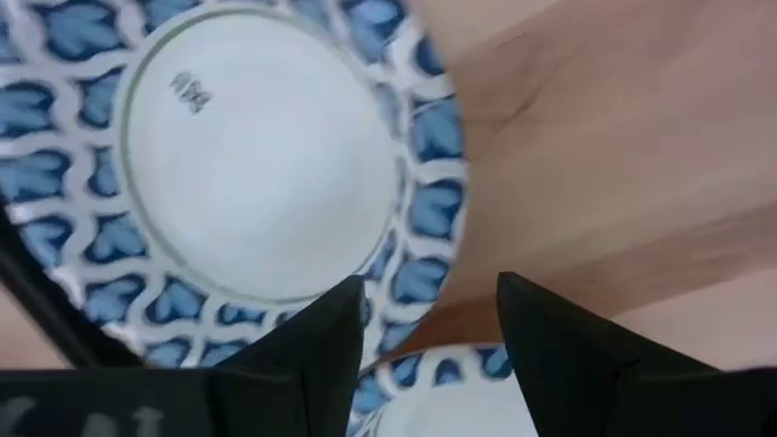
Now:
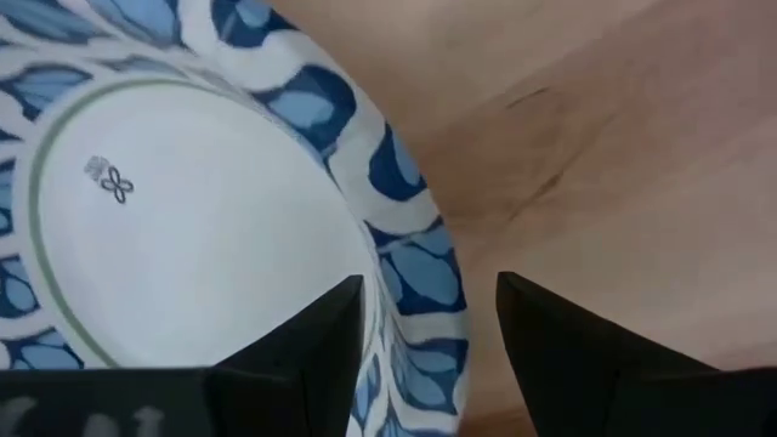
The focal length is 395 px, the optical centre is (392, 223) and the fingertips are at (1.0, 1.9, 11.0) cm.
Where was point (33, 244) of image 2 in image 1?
[120, 141]
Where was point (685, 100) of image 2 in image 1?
[619, 47]
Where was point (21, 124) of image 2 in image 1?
[138, 36]
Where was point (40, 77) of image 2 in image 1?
[166, 0]
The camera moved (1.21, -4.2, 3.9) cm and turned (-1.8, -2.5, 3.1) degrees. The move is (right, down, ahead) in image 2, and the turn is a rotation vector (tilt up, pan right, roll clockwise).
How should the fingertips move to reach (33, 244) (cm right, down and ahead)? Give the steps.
Match in image 1: (120, 141)
Lens distortion: small
Without the rotation = (120, 141) rotated by (1.8, 2.5, -3.1) degrees = (139, 145)
Disparity in x = 139 − 33 = 106 px
Pixels from centre = 139 − 392 = -253 px
Depth = (focal length × move right − pixels from centre × move ahead) / disparity = (395 × 1.21 − (-253) × 3.9) / 106 = (477.95 − (-986.7)) / 106 = 1464.65 / 106 = 13.8 cm
Right of the camera ≈ -12.7 cm
Down from the camera ≈ 0.8 cm
From the fingertips = (right, down, depth) − fingertips = (-12.7, 0.8, 13.8) − (1.0, 1.9, 11.0) = (-13.7, -1.1, 2.8) cm
Between the fingers? no
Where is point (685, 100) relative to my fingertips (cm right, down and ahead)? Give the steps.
Match in image 1: (619, 47)
Lens distortion: small
Without the rotation = (619, 47) rotated by (1.8, 2.5, -3.1) degrees = (636, 14)
Disparity in y = 14 − 100 = -86 px
Pixels from centre = 14 − 223 = -209 px
Depth = (focal length × move down − pixels from centre × move ahead) / disparity = (395 × (-4.2) − (-209) × 3.9) / (-86) = (-1659 − (-815.1)) / (-86) = -843.9 / (-86) = 9.8 cm
Right of the camera = (x − centre x) × depth / focal length = (685 − 392) × 9.8 / 395 = 7.3 cm
Down from the camera = (y − centre y) × depth / focal length = (100 − 223) × 9.8 / 395 = -3.1 cm
From the fingertips = (right, down, depth) − fingertips = (7.3, -3.1, 9.8) − (1.0, 1.9, 11.0) = (6.3, -5.0, -1.2) cm
Between the fingers? no
